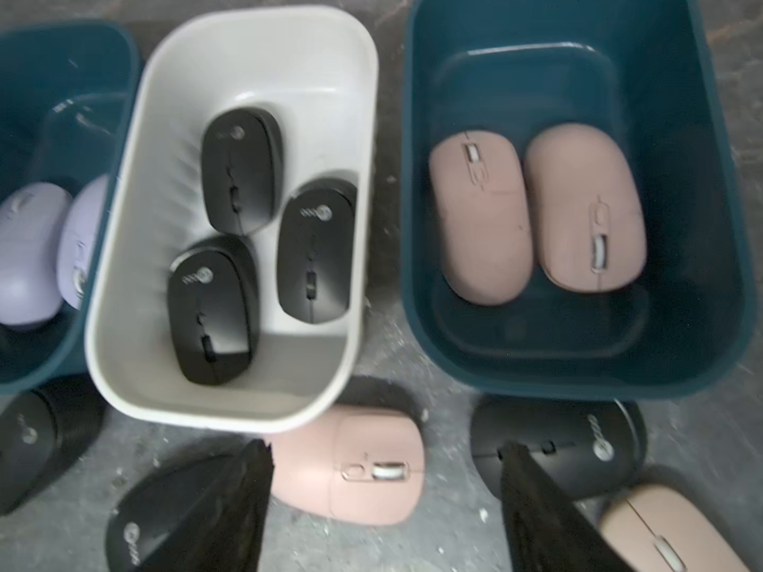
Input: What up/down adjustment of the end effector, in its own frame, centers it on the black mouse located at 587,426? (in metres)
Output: 0.077 down
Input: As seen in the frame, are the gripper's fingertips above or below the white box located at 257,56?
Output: Below.
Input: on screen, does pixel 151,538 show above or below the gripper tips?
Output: Below.
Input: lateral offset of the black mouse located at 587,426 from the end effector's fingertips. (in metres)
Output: 0.106 right
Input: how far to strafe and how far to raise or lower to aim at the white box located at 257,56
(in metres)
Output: 0.101 left, then 0.092 up
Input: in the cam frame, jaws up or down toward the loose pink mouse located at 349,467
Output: down
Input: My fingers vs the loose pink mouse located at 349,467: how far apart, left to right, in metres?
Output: 0.023 left
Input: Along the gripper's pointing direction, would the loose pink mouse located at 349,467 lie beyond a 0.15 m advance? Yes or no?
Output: No.
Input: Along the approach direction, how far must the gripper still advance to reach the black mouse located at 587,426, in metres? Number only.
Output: 0.072
